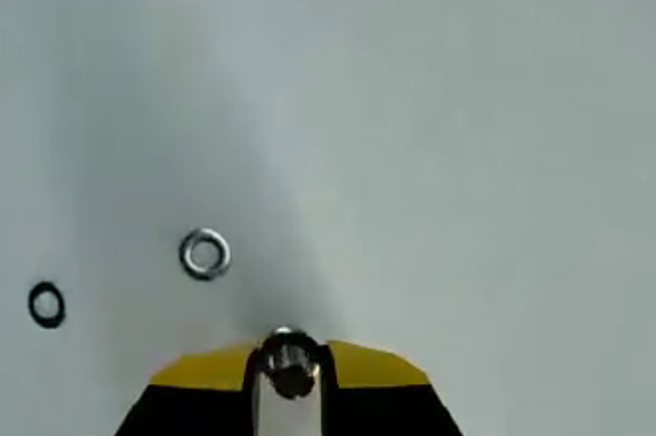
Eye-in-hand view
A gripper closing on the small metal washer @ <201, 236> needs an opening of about 0.8 in.
